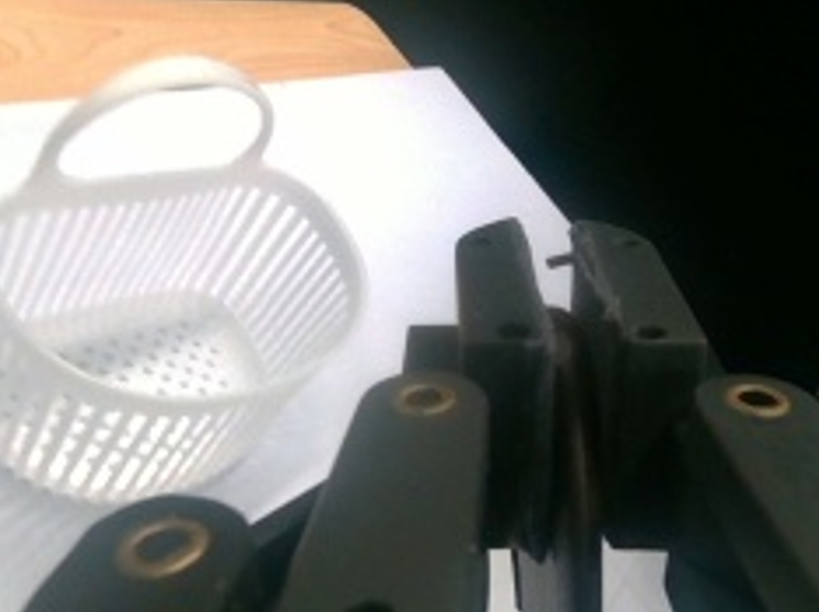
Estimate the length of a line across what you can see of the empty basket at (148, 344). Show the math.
Physical size ≈ 14.5 cm
Edge pixels: (2, 459), (261, 164)
Size in the image = sqrt((261 - 2)^2 + (459 - 164)^2) = 393 px
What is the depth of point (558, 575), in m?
0.096
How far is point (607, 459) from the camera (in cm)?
9.1
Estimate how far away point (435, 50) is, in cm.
131.2
